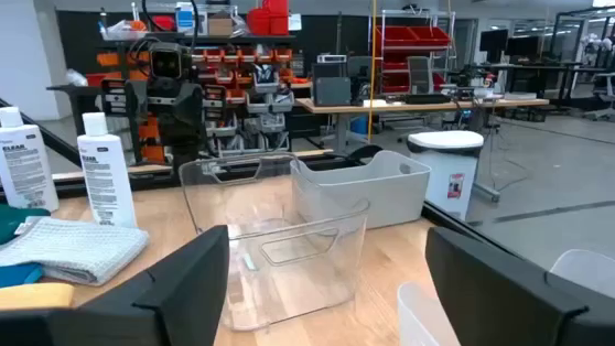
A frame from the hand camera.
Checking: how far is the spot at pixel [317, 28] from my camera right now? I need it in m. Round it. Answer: ~3.91 meters
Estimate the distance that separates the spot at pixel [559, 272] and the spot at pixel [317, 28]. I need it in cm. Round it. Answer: ~396 centimeters
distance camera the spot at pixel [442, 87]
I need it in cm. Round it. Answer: ~321 centimeters
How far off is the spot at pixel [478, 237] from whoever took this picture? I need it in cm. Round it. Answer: ~47 centimeters
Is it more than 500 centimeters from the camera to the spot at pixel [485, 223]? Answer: no
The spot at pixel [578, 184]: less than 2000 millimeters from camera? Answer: no
